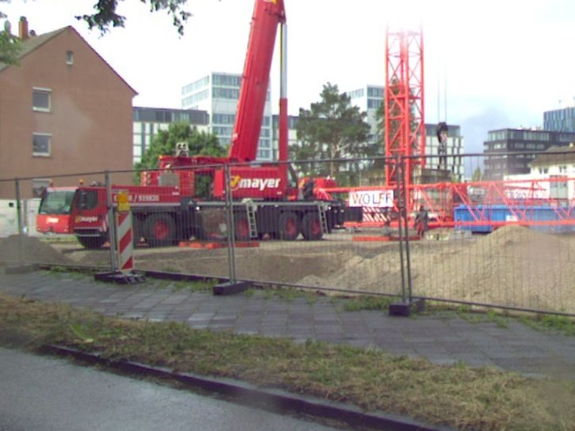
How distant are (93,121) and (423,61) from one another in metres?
23.2

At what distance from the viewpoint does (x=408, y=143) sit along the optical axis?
54.5 meters

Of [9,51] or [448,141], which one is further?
[448,141]

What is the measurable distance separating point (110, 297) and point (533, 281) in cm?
1329

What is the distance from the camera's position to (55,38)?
50.2 meters

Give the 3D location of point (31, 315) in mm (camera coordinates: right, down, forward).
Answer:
(-3240, 1231, 10369)

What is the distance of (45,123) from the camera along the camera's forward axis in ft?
164

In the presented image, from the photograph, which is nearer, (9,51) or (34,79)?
(9,51)

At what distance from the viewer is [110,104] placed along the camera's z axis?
53.1 metres

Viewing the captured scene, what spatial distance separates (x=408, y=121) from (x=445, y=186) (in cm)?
1154

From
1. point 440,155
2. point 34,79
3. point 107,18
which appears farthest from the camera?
point 34,79

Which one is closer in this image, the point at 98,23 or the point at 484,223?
the point at 98,23

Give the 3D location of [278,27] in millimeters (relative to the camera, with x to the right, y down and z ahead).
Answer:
(-387, -9130, 39057)

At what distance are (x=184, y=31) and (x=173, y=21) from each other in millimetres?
235

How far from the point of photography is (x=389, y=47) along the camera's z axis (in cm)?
5625

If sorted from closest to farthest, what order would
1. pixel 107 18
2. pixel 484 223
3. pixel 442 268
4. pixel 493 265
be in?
pixel 107 18 → pixel 493 265 → pixel 442 268 → pixel 484 223

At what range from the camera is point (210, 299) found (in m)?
12.0

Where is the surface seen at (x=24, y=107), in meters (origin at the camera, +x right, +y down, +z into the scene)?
(-15.85, -6.44, 48.82)

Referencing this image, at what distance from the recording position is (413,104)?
2215 inches

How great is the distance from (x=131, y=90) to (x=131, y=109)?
1.36 meters

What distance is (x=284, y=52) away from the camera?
39.1 metres

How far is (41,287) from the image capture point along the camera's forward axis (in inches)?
572

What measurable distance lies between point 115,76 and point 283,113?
1868 centimetres
